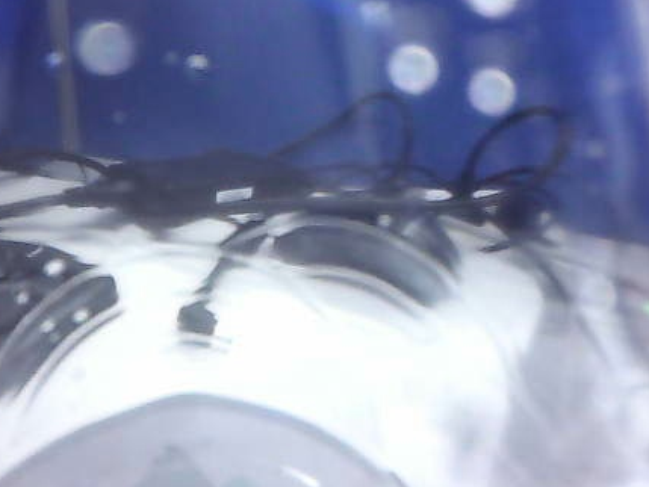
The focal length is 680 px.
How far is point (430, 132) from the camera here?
58.1cm

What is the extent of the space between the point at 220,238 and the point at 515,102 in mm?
291

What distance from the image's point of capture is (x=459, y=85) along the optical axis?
0.565 meters

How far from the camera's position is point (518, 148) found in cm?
56.0

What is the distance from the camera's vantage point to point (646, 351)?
396 mm

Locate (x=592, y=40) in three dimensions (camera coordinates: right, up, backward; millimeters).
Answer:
(199, 152, -521)

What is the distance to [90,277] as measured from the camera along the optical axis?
1.034 ft

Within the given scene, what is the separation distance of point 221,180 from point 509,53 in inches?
10.33

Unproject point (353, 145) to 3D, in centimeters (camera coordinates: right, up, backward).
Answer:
(2.6, 8.7, -60.7)

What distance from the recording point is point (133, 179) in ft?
1.362

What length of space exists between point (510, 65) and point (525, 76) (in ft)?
0.047

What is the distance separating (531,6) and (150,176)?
0.320 meters

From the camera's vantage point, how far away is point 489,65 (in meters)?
0.553

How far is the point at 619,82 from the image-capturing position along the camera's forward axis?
1.718 ft

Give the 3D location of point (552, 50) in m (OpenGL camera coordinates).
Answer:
(0.175, 0.149, -0.534)

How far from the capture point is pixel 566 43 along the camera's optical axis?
0.528 meters

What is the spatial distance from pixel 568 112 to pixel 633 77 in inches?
1.98

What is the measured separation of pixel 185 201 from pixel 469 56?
276 mm
